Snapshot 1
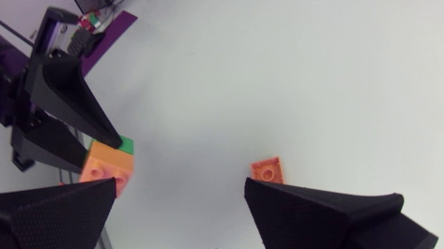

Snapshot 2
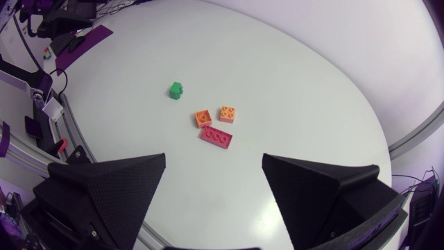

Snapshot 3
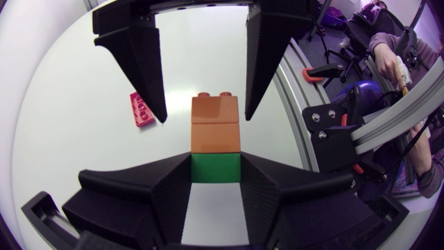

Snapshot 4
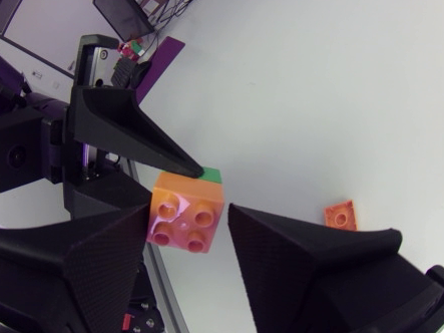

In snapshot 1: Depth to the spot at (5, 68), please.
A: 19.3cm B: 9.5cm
B: 9.5cm
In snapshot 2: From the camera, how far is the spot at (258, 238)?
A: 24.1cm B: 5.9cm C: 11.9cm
A: 24.1cm
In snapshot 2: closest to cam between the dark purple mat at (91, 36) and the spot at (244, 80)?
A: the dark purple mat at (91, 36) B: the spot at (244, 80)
B: the spot at (244, 80)
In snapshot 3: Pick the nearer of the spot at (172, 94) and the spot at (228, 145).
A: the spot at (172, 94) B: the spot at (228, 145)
B: the spot at (228, 145)
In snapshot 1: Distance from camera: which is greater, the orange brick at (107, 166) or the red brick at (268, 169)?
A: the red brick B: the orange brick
A: the red brick
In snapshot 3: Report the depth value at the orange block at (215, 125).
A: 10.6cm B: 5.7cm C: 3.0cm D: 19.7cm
A: 10.6cm
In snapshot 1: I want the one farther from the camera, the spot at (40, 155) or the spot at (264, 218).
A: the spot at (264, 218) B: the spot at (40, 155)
B: the spot at (40, 155)
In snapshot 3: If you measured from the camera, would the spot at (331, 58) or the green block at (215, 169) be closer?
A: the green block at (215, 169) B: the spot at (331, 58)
A: the green block at (215, 169)
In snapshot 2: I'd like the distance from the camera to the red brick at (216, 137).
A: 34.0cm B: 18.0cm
A: 34.0cm
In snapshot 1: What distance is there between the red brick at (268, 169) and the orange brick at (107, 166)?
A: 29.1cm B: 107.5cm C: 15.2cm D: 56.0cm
C: 15.2cm
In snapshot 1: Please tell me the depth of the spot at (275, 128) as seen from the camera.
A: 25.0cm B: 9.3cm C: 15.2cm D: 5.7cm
A: 25.0cm
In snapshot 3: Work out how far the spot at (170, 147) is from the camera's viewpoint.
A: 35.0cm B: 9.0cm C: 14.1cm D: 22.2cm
D: 22.2cm
